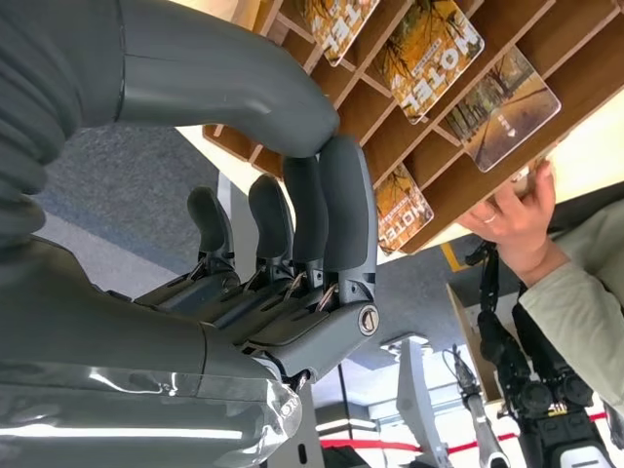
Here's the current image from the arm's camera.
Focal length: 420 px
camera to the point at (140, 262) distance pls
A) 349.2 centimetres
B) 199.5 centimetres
B)
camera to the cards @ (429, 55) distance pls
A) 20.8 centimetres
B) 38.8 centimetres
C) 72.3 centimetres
A)
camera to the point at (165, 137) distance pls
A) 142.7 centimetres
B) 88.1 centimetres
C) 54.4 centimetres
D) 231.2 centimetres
A)
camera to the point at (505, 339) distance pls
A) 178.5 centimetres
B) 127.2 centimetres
A)
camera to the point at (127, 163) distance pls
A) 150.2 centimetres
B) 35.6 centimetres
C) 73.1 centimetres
A)
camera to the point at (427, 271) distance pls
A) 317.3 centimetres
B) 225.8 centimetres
B)
